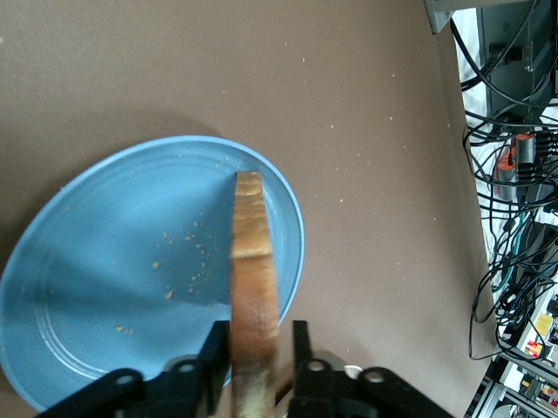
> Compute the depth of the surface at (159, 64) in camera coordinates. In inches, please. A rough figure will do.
8 in
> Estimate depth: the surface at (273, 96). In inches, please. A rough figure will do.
10 in
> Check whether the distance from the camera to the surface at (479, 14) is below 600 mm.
yes
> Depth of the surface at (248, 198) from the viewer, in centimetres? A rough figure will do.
20 cm
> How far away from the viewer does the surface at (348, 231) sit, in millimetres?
366 mm
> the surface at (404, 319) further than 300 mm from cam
yes
